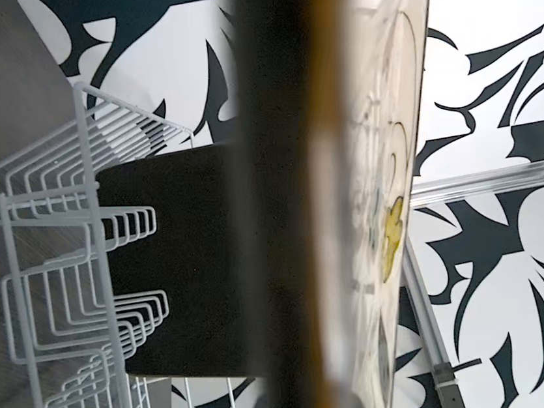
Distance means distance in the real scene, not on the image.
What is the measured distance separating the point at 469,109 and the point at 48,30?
61.8 centimetres

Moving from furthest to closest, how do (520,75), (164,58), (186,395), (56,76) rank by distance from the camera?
(186,395) > (520,75) > (164,58) > (56,76)

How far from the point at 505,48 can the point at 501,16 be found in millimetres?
62

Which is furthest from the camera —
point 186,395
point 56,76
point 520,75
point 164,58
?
point 186,395

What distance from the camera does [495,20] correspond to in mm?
560

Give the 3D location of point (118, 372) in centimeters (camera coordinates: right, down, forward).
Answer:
(-8.5, 8.8, 26.1)

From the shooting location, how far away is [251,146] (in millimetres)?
85

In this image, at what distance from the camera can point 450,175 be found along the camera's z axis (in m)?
0.87

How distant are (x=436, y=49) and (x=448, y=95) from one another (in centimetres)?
10.4

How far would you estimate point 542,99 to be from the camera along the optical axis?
70.7 centimetres

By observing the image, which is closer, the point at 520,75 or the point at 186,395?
the point at 520,75

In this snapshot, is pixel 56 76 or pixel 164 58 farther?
pixel 164 58

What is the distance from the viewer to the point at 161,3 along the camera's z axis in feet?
1.61

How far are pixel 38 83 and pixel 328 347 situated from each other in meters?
0.45

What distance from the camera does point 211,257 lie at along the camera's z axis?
42.5 cm

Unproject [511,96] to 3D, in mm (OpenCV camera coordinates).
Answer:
(401, -168, 693)

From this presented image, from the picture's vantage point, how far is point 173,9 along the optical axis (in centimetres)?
49.9

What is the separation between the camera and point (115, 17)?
495 mm

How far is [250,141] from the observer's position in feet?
0.28

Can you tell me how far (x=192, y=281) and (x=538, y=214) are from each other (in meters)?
0.75

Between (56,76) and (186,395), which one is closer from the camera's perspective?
(56,76)

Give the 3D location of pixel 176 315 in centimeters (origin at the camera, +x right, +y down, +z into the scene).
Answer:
(-9.2, 10.1, 45.1)

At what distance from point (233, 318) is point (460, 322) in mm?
527
